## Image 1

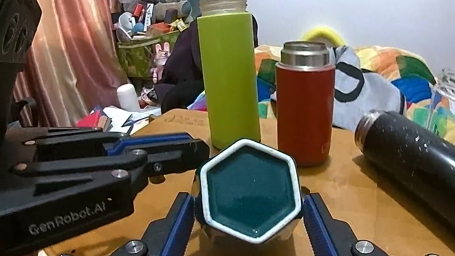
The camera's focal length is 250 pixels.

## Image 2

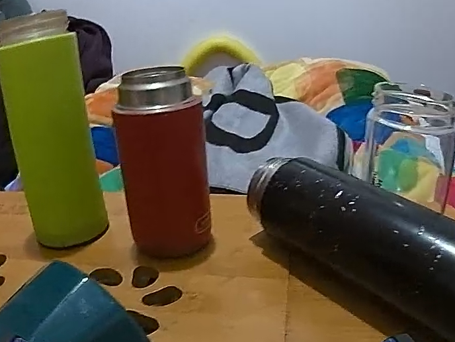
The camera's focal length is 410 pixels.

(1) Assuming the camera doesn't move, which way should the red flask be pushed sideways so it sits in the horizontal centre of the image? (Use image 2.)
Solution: right
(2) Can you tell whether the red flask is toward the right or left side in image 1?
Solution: right
